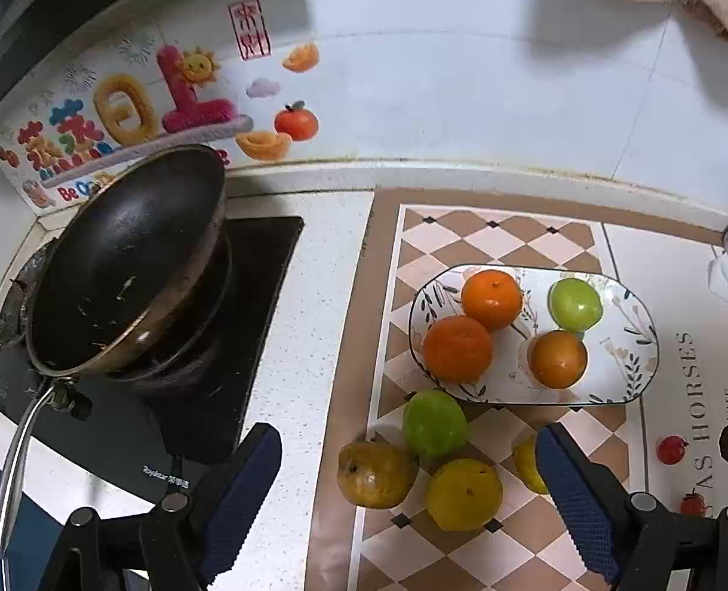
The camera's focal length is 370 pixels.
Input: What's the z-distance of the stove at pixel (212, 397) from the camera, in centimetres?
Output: 36.8 cm
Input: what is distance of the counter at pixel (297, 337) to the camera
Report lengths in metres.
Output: 0.400 m
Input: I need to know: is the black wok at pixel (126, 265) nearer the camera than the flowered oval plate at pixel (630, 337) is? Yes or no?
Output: No
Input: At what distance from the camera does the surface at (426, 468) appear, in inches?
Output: 11.9 in
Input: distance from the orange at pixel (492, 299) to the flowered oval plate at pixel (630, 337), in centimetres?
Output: 17.6 cm
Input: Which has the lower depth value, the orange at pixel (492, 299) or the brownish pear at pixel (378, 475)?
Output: The brownish pear
